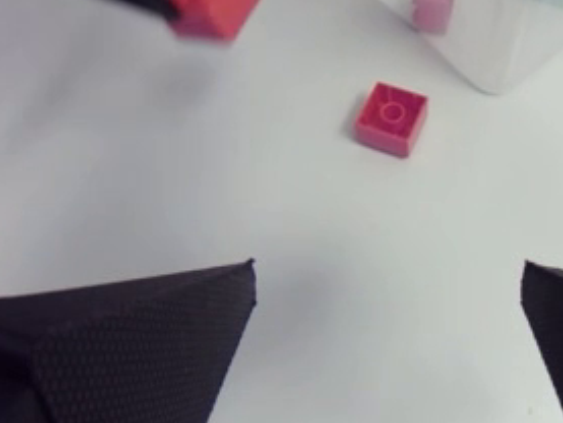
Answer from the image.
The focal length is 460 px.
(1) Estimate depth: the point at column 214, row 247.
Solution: 26.7 cm
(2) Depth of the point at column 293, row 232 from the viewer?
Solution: 25.7 cm
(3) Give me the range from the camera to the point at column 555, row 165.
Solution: 22.9 cm
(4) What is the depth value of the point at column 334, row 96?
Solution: 28.3 cm
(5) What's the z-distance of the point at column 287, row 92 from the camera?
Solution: 29.3 cm
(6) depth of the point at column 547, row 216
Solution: 22.1 cm
